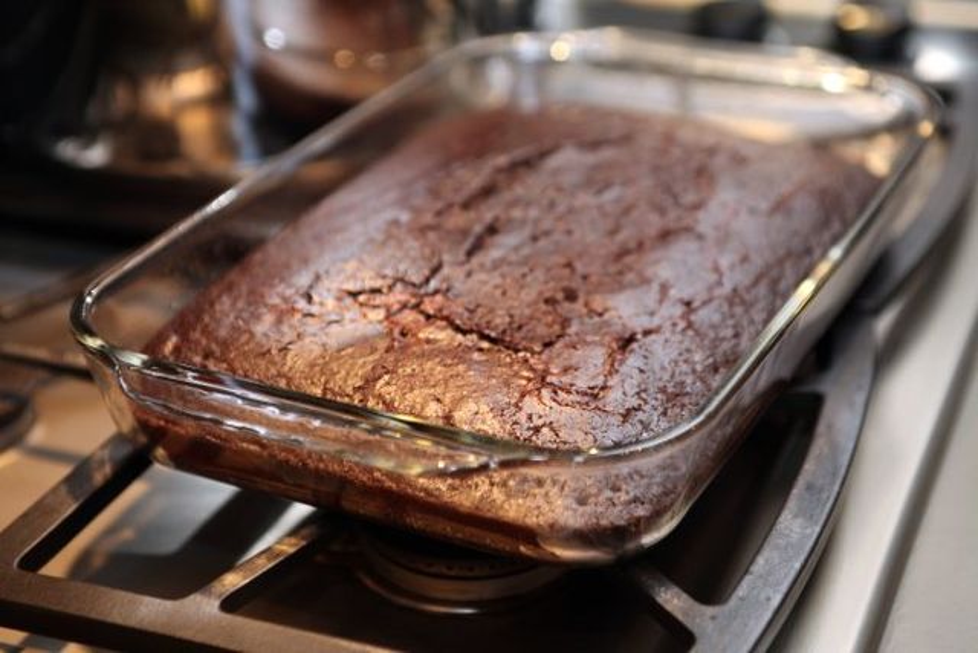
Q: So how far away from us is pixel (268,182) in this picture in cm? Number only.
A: 84.0
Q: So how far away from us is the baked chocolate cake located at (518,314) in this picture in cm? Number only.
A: 74.1
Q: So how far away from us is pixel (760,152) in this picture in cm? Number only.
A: 87.2
